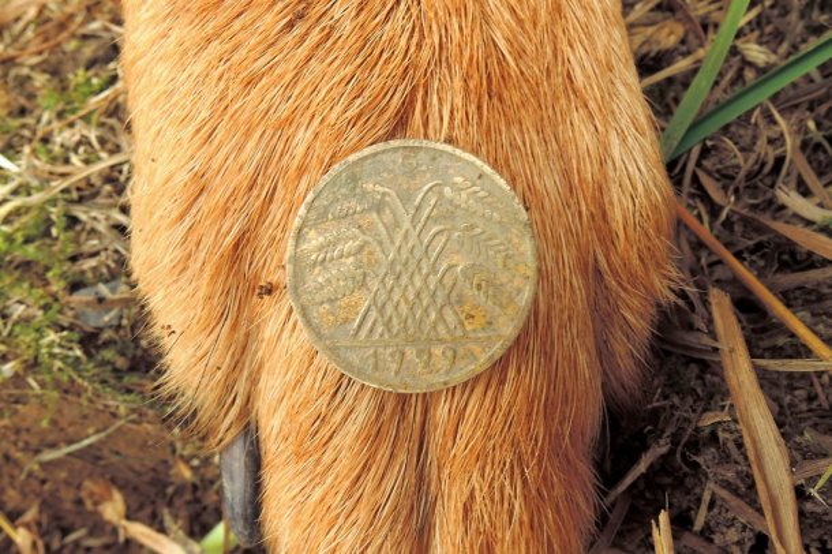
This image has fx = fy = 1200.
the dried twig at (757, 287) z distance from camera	12.3 centimeters
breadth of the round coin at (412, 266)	2.1 centimeters
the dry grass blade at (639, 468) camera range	11.9 centimeters
